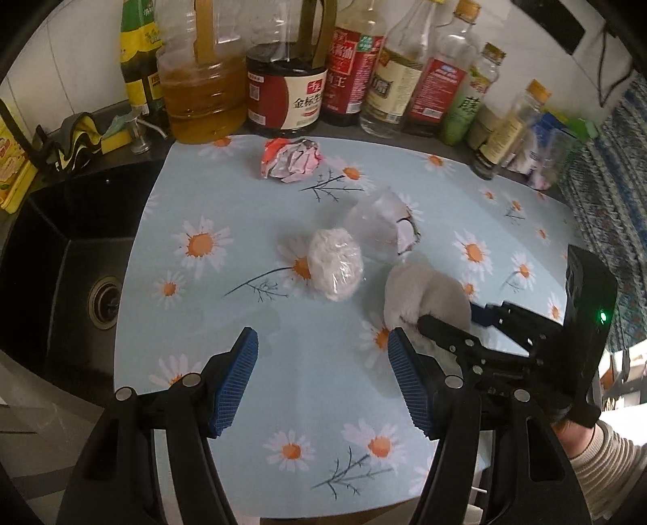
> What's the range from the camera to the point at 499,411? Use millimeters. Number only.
58
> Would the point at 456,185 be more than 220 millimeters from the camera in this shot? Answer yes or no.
yes
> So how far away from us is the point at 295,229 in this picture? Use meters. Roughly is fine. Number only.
0.24
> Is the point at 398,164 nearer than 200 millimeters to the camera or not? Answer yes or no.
no
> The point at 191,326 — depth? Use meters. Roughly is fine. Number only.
0.19
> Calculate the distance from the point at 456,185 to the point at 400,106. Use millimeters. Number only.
137
